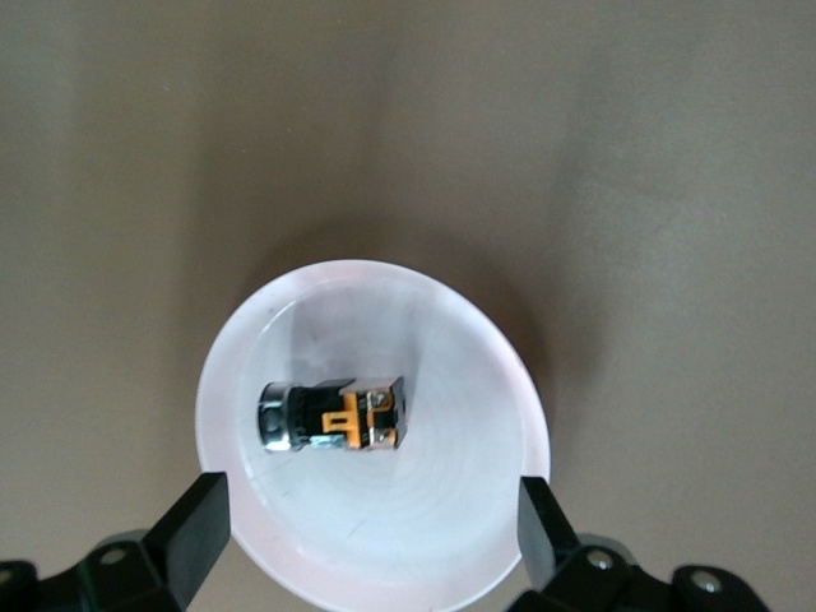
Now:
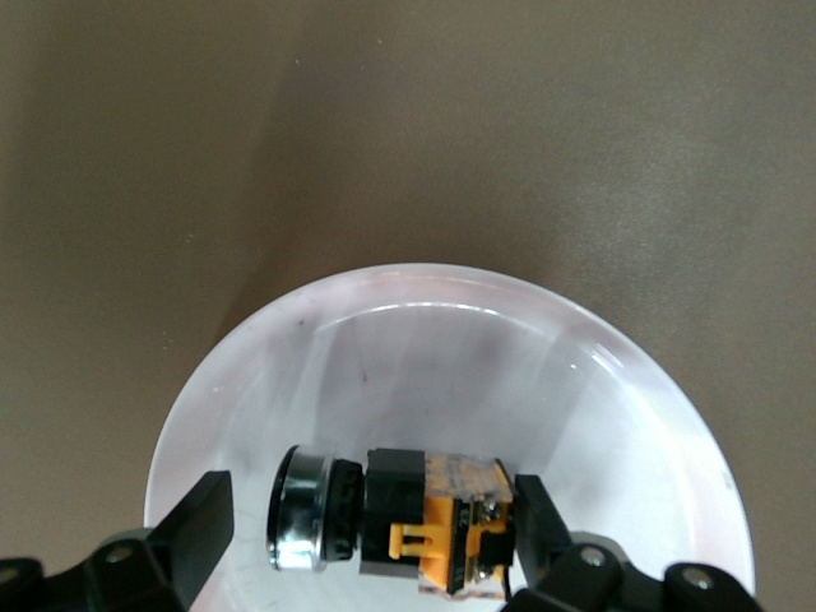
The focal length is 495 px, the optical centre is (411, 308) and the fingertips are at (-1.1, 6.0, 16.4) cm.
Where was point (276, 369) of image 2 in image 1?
[260, 341]
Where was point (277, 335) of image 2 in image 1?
[256, 319]
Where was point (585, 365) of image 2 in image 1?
[442, 313]
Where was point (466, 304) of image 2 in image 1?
[367, 283]
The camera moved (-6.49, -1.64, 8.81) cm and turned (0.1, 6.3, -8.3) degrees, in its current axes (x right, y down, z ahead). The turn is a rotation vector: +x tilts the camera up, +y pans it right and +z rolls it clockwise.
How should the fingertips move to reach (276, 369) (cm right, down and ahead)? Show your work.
Same point in image 1: (260, 341)
Lens distortion: small
Corrected for the turn = (260, 341) rotated by (-0.1, -6.3, 8.3) degrees = (195, 316)
Disparity in x = 195 - 276 = -81 px
Pixels from centre = 195 - 411 = -216 px
Depth = (focal length × move right - pixels from centre × move ahead) / disparity = (495 × (-6.49) - (-216) × 8.81) / (-81) = (-3212.55 - (-1902.96)) / (-81) = -1309.59 / (-81) = 16.2 cm
Right of the camera = (x - centre x) × depth / focal length = (276 - 411) × 16.2 / 495 = -4.4 cm
Down from the camera = (y - centre y) × depth / focal length = (369 - 308) × 16.2 / 495 = 2.0 cm
Offset = (right, down, depth) - fingertips = (-4.4, 2.0, 16.2) - (-1.1, 6.0, 16.4) = (-3.3, -4.0, -0.2) cm
Between the fingers? no
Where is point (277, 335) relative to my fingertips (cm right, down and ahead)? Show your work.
Same point in image 1: (256, 319)
Lens distortion: small
Corrected for the turn = (256, 319) rotated by (-0.1, -6.3, 8.3) degrees = (194, 293)
Disparity in x = 194 - 277 = -83 px
Pixels from centre = 194 - 411 = -217 px
Depth = (focal length × move right - pixels from centre × move ahead) / disparity = (495 × (-6.49) - (-217) × 8.81) / (-83) = (-3212.55 - (-1911.77)) / (-83) = -1300.78 / (-83) = 15.7 cm
Right of the camera = (x - centre x) × depth / focal length = (277 - 411) × 15.7 / 495 = -4.3 cm
Down from the camera = (y - centre y) × depth / focal length = (335 - 308) × 15.7 / 495 = 0.9 cm
Offset = (right, down, depth) - fingertips = (-4.3, 0.9, 15.7) - (-1.1, 6.0, 16.4) = (-3.2, -5.1, -0.7) cm
Between the fingers? no
